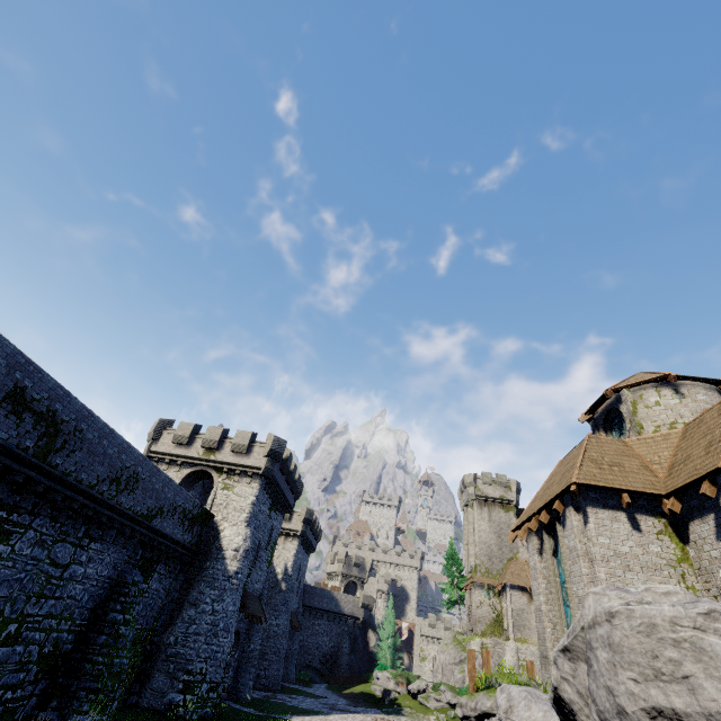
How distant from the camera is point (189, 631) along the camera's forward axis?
21.8 meters

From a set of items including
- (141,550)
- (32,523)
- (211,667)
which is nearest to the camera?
(32,523)

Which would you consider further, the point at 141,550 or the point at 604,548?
the point at 141,550

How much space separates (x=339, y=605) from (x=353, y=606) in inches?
92.9

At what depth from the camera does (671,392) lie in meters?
16.0

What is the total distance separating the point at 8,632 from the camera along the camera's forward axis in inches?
508

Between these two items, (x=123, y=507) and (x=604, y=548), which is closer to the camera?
(x=604, y=548)

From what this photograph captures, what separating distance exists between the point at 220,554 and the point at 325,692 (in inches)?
1114

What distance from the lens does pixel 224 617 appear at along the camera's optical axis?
22.7 meters

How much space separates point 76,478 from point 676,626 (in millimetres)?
18572

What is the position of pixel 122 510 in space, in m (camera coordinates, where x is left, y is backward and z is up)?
(11.28, -17.06, -7.12)

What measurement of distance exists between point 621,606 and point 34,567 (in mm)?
18739

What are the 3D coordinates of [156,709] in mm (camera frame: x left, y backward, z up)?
(11149, -19656, -19011)

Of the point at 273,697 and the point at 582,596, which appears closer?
the point at 582,596

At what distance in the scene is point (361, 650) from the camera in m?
53.1

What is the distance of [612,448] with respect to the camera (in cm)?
1498

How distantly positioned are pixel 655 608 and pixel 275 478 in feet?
89.0

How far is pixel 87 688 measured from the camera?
600 inches

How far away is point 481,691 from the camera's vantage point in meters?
13.7

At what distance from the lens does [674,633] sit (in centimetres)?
588

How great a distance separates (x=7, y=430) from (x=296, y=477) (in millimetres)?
25986

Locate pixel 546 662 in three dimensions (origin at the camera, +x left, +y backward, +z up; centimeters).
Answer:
(-706, -1366, -1146)

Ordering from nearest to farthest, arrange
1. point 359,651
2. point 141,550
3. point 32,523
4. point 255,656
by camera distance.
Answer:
point 32,523 < point 141,550 < point 255,656 < point 359,651
